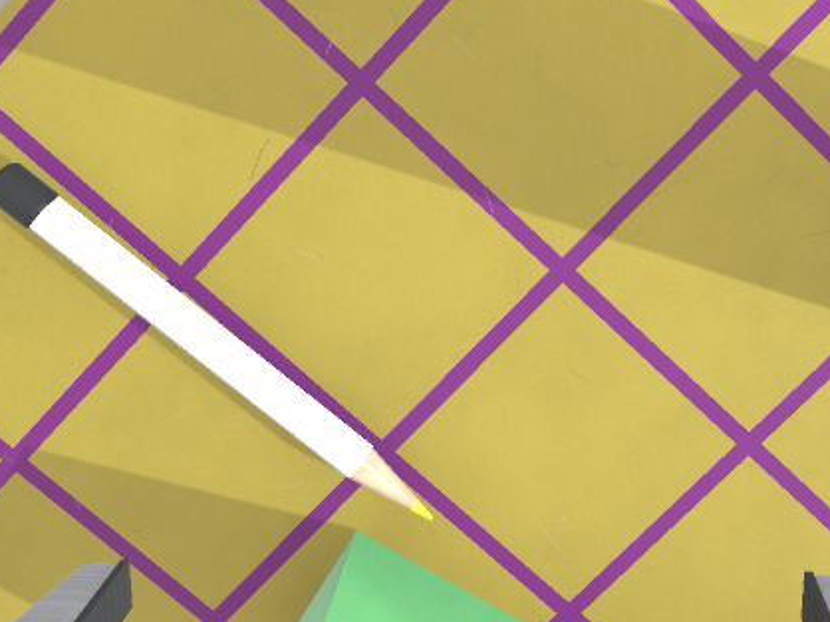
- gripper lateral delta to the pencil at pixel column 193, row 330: 6.8cm left
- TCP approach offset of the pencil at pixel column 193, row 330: 11.1cm
